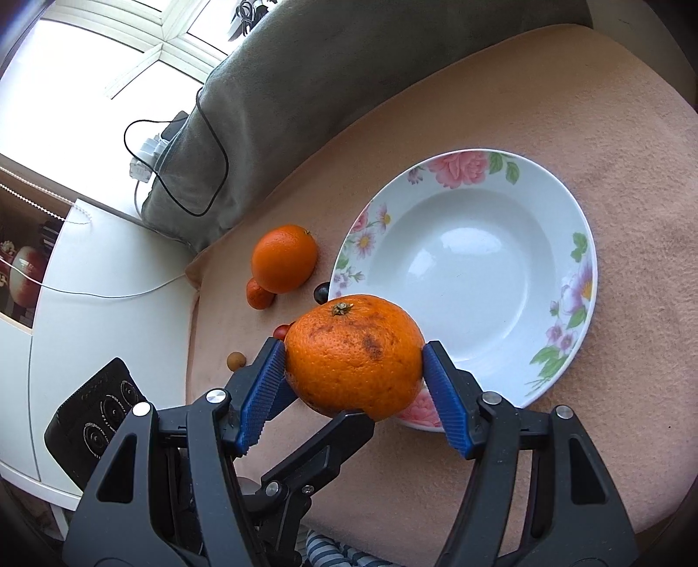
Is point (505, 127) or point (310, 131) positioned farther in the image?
point (310, 131)

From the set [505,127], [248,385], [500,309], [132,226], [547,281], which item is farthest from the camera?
[132,226]

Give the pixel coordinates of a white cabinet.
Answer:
[87,284]

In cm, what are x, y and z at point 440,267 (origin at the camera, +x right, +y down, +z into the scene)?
(6.2, -0.6, 17.9)

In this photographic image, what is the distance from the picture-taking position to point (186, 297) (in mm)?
526

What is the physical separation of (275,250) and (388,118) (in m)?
0.193

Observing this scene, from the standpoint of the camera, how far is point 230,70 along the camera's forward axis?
0.699ft

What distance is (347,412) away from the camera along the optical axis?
0.094 m

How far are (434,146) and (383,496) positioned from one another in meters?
0.292

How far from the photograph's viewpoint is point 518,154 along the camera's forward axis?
15.9cm

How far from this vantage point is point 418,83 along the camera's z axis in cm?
24.5

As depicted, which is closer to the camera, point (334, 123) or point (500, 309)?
point (500, 309)

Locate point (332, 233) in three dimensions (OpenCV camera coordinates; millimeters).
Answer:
(-19, -44, 283)

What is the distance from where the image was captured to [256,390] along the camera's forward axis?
3.14 inches

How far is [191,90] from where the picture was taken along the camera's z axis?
706mm

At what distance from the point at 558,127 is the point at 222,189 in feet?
1.459

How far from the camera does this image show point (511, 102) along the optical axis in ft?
0.554

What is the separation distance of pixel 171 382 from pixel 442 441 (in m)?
0.535
